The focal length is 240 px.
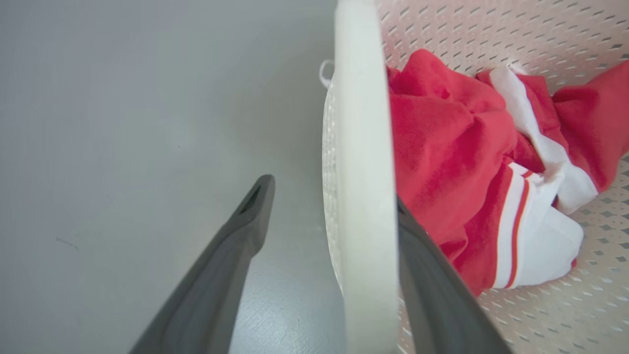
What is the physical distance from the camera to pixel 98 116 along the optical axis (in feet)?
0.605

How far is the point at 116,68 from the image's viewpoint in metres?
0.185
